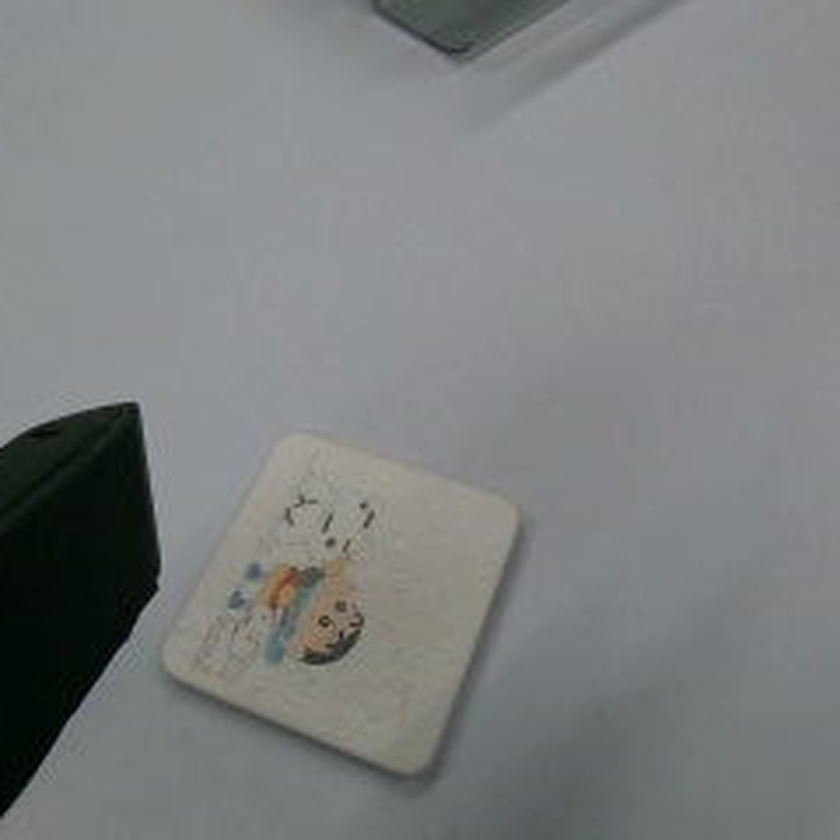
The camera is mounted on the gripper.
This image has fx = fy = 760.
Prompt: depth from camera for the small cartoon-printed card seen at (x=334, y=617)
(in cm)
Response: 15.0

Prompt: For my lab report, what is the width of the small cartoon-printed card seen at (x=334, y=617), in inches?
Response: 2.2

